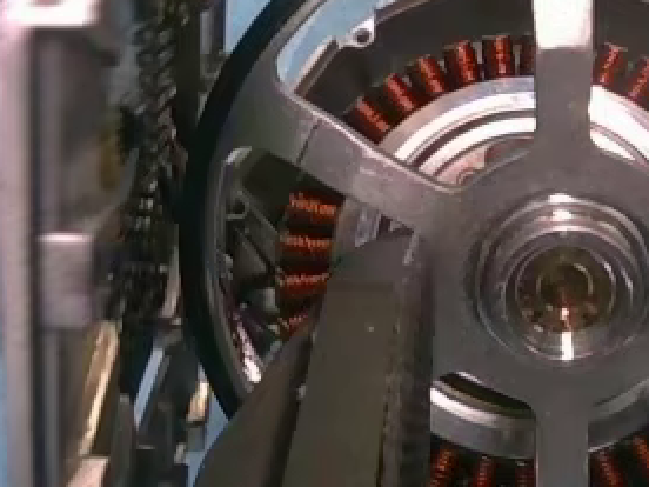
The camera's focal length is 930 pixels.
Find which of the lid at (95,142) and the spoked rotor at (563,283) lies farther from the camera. The spoked rotor
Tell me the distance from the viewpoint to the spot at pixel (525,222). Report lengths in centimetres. 9.5 cm
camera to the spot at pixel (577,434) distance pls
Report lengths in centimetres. 10.3 cm
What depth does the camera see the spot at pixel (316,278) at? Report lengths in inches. 4.5 in
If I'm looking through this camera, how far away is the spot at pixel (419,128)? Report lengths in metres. 0.112 m
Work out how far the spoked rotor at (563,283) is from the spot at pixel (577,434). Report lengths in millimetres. 18 mm
